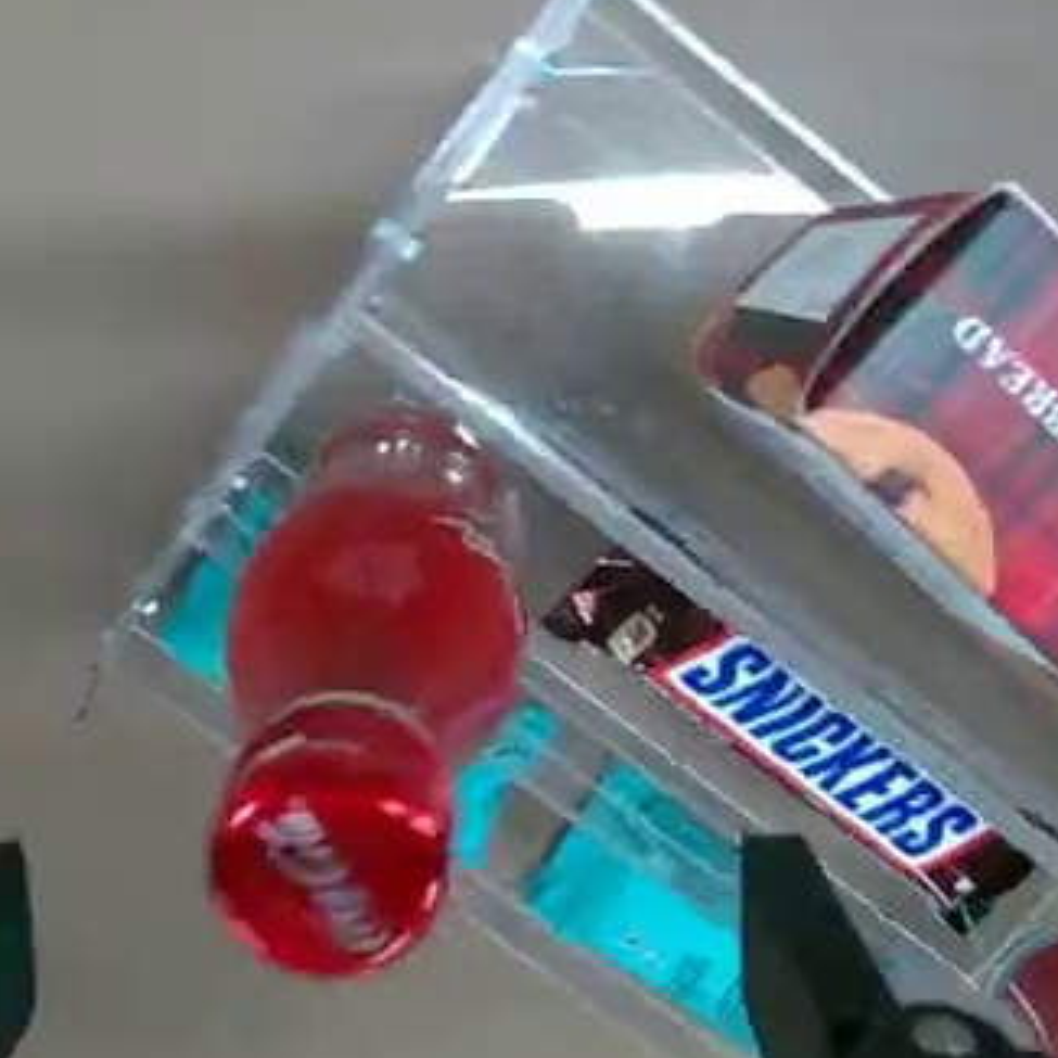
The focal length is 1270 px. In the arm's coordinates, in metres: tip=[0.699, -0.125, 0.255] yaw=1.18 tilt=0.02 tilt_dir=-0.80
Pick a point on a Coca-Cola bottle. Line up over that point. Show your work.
Coca-Cola bottle: pixel (356, 668)
Going straight down, the gripper lands at: (397, 847)
Offset right in the picture ~ -0.008 m
Offset up in the picture ~ 0.013 m
Picture right, in the arm's axes = (cos(yaw), sin(yaw)) = (cos(1.18), sin(1.18)) = (0.381, 0.925)
Picture up, in the arm's axes = (-sin(yaw), cos(yaw)) = (-0.925, 0.381)
Move = offset right * picture right + offset up * picture up = -0.008 * (0.381, 0.925) + 0.013 * (-0.925, 0.381) = (-0.015, -0.002) m
Target = tip + move = (0.699, -0.125) + (-0.015, -0.002) = (0.684, -0.127) m
Length of the move = sqrt((-0.015)**2 + (-0.002)**2) = 0.015 m
Lined up to begin with (within 0.02 m)? 0.015 < 0.02, so yes
